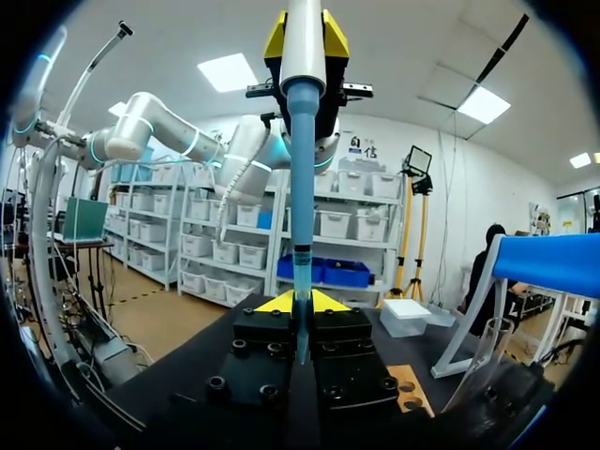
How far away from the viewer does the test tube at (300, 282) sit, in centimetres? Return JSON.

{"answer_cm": 10.0}

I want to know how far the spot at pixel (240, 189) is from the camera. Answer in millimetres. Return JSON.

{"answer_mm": 344}

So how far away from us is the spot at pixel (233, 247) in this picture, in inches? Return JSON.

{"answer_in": 75.9}

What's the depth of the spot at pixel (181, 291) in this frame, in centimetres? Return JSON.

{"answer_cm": 199.1}

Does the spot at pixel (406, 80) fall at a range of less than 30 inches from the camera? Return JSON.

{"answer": false}

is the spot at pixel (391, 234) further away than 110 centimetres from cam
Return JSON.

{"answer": true}

